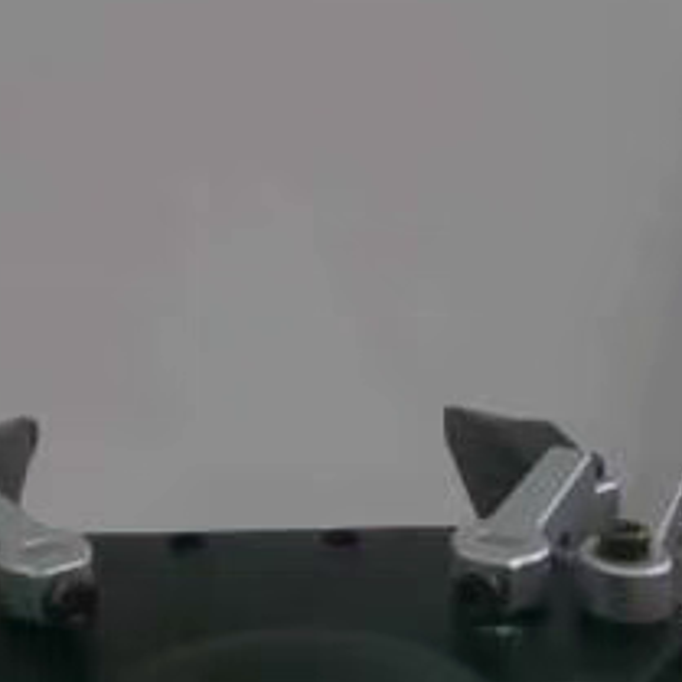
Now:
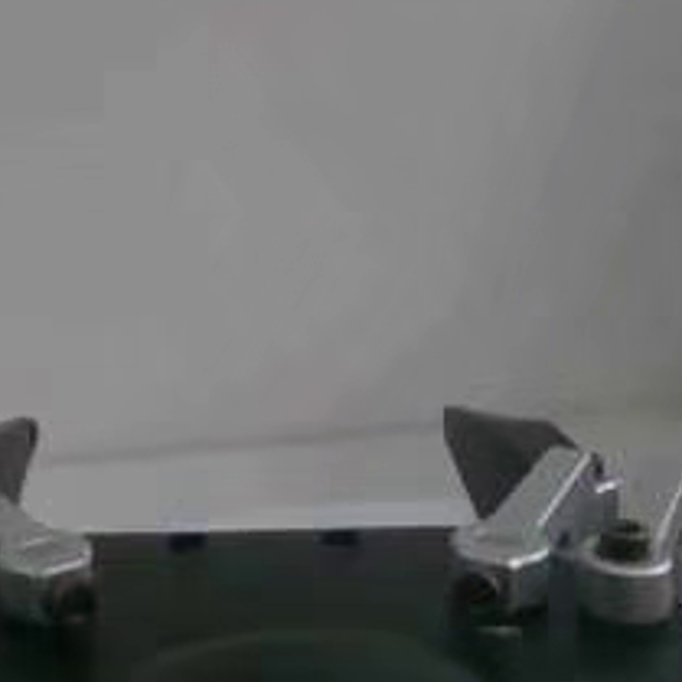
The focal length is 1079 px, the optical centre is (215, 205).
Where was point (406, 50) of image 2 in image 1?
[491, 282]
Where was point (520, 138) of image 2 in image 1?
[618, 361]
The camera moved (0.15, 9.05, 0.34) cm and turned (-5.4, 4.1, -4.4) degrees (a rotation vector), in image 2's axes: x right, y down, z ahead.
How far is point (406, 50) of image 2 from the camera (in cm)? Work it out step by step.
In image 1: (491, 282)
Lens distortion: small
With the camera's turn undone = (491, 282) rotated by (5.4, -4.1, 4.4) degrees = (407, 197)
Disparity in y = 197 - 50 = 147 px
Pixels from centre = 197 - 205 = -8 px
Depth = (focal length * move down - pixels from centre * move ahead) / disparity = (1079 * 9.05 - (-8) * 0.34) / 147 = (9764.95 - (-2.72)) / 147 = 9767.67 / 147 = 66.4 cm
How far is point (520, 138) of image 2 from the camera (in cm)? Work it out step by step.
In image 1: (618, 361)
Lens distortion: small
With the camera's turn undone = (618, 361) rotated by (5.4, -4.1, 4.4) degrees = (520, 282)
Disparity in y = 282 - 138 = 144 px
Pixels from centre = 282 - 205 = 77 px
Depth = (focal length * move down - pixels from centre * move ahead) / disparity = (1079 * 9.05 - 77 * 0.34) / 144 = (9764.95 - 26.18) / 144 = 9738.77 / 144 = 67.6 cm
